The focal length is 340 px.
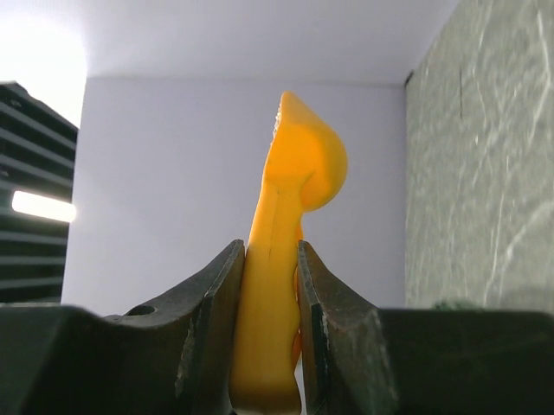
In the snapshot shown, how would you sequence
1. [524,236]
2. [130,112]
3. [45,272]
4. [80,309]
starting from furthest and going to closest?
[45,272] → [130,112] → [524,236] → [80,309]

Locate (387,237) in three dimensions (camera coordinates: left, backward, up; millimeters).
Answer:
(-259, -848, -79)

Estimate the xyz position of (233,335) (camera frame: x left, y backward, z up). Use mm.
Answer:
(15, -104, -40)

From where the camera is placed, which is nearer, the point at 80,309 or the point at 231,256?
the point at 80,309

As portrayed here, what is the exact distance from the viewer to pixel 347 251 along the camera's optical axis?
2.777ft

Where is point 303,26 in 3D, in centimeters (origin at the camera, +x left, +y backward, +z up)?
(-4.2, -71.5, 38.0)

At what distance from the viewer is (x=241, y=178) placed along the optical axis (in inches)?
34.91

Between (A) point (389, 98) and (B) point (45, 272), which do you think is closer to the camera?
(A) point (389, 98)

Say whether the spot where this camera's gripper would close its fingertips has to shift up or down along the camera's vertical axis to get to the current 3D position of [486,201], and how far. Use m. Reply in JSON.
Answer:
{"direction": "up", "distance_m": 0.025}

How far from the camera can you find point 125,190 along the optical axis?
2.881 feet

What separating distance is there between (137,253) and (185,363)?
34.67 inches

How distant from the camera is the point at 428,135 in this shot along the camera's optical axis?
0.70 metres

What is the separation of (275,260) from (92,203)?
2.917ft

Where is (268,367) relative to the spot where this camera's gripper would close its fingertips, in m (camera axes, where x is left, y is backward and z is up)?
(-0.001, 0.046, -0.031)

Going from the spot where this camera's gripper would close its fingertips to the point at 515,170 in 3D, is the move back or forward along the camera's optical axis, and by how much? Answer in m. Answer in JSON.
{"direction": "forward", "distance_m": 0.261}

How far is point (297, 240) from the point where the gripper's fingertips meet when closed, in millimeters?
13

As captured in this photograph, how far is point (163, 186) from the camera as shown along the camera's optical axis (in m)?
0.88

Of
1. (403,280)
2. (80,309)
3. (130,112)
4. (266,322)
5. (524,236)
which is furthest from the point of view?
(130,112)

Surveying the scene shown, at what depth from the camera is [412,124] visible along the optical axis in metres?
0.81

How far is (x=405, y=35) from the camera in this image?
2.374ft

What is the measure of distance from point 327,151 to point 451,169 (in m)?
0.47

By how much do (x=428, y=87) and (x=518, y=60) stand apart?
0.31m

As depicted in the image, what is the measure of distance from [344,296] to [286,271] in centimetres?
4.7

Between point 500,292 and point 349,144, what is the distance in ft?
1.83

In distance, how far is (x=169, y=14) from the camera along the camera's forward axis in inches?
27.01

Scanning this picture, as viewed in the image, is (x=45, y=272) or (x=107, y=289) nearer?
(x=107, y=289)

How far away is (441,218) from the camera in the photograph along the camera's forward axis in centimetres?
61.1
